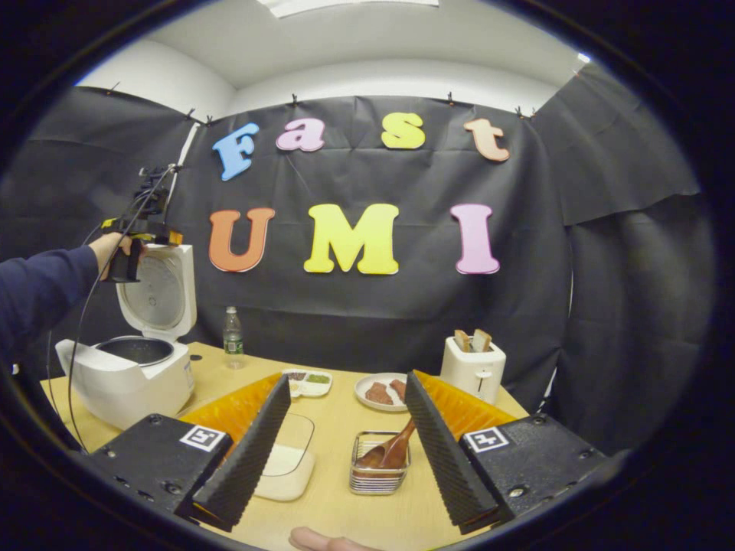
**What's the distance from my viewpoint to the point at x=372, y=187?**
around 939mm

**Work out how far the point at x=321, y=377 is from the camera's viewpoint.**
around 666mm

**Looking at this photo, what's the depth of the point at x=462, y=379?**
around 476mm

**Tell me which of the point at x=464, y=171 and the point at x=178, y=350 is more distant from the lens.**
the point at x=464, y=171

